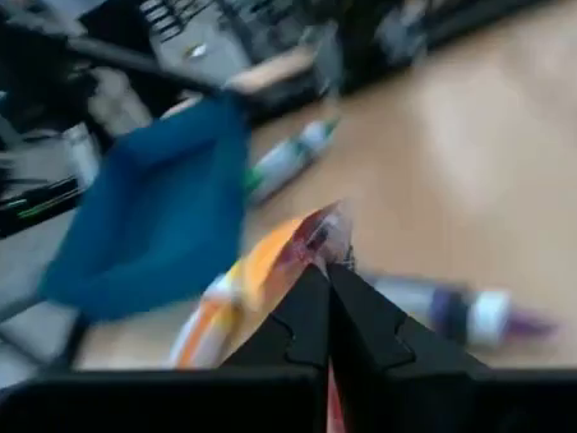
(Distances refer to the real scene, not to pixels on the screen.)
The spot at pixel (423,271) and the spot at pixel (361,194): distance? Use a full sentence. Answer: From the spot at pixel (423,271) to the spot at pixel (361,194) it is 10.3 cm.
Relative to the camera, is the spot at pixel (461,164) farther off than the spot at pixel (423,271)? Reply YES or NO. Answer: YES
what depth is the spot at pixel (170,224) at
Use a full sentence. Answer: As far as I can tell, the spot at pixel (170,224) is 48.5 cm from the camera.
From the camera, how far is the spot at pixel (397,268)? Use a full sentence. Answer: From where the picture was taken, the spot at pixel (397,268) is about 30.6 cm away.
